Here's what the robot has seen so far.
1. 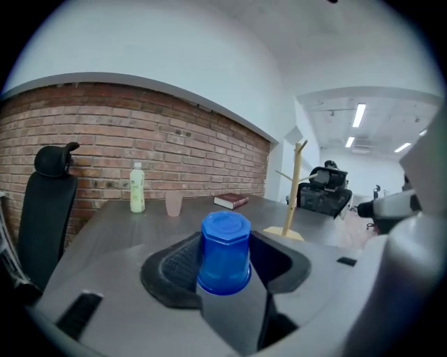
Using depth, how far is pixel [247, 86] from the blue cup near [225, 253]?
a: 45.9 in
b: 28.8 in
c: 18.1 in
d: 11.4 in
a
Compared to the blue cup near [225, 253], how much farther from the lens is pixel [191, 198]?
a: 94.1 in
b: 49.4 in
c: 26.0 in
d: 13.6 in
c
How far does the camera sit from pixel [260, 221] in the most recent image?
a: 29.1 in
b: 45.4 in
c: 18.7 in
c
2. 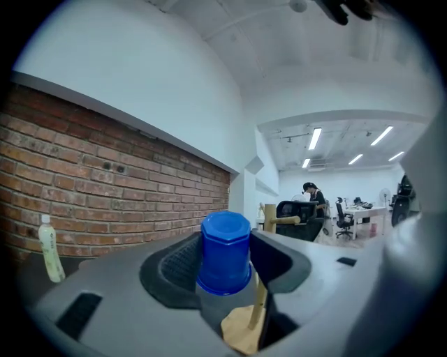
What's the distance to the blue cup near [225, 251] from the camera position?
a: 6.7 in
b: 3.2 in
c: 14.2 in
b
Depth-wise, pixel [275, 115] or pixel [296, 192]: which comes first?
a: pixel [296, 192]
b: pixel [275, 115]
b
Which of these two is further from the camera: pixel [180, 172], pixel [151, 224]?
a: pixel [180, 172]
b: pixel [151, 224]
a
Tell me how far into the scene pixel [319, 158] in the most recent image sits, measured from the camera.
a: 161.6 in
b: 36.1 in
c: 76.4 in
a
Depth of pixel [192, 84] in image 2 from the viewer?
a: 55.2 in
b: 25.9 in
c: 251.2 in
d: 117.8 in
b
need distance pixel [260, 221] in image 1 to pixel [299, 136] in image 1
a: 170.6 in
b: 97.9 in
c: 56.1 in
c
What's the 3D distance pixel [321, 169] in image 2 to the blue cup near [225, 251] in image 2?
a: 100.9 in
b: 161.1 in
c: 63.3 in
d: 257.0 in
d
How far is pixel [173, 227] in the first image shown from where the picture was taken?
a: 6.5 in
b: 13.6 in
b
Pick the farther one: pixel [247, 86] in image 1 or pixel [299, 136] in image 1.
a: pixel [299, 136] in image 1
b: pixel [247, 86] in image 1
a
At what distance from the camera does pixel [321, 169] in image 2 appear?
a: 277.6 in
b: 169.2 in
b
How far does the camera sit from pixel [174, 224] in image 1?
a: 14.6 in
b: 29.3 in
a
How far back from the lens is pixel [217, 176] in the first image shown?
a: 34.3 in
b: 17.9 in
a
